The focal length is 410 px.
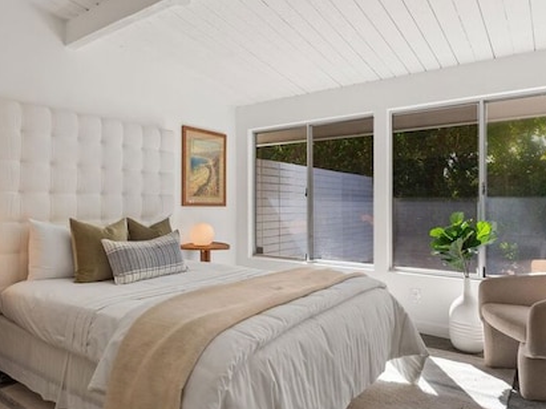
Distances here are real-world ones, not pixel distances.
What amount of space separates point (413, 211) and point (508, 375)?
164 cm

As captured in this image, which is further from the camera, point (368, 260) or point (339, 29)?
point (368, 260)

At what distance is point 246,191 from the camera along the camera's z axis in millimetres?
5138

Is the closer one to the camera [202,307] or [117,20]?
[202,307]

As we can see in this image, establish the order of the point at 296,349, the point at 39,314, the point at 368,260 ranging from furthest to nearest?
the point at 368,260, the point at 39,314, the point at 296,349

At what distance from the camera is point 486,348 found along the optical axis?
124 inches

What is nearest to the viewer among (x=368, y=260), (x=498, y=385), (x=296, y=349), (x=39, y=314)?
(x=296, y=349)

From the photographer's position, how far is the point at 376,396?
8.63 feet

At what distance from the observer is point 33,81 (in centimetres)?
303

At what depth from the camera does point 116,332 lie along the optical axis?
72.6 inches

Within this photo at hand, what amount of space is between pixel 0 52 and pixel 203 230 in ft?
7.47

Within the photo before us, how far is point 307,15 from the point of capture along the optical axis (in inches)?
115

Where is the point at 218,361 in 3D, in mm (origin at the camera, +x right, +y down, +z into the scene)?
(-201, 569, 1485)

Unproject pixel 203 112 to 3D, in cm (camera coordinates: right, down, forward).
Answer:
(-80, -106, 465)

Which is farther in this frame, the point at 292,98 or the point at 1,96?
the point at 292,98

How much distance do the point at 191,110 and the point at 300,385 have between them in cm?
341

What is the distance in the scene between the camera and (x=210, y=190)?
4.69 meters

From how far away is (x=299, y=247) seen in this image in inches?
196

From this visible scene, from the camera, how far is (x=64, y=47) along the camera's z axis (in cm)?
323

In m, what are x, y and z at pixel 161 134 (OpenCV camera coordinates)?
(-1.09, -0.68, 3.89)

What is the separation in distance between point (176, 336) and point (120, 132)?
2.43 meters

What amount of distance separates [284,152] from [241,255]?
55.5 inches

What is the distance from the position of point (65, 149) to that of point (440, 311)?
3.55m
